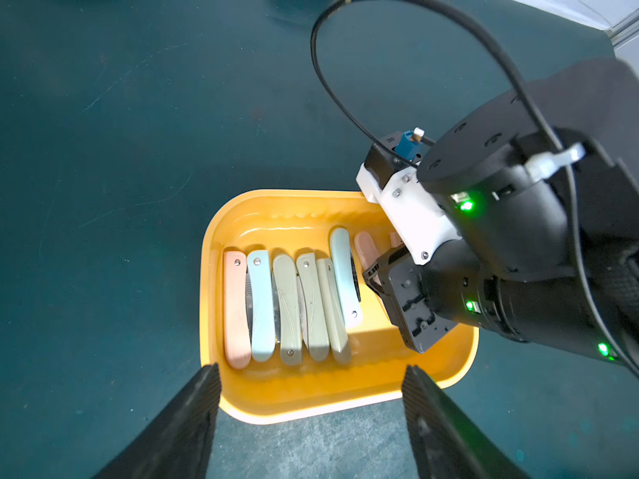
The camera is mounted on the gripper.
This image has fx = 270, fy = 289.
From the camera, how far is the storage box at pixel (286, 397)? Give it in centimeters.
Around 21.1 centimeters.
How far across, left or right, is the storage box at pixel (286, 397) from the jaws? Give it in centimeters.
2.2 centimeters to the left.
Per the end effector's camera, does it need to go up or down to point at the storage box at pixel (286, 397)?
Down.
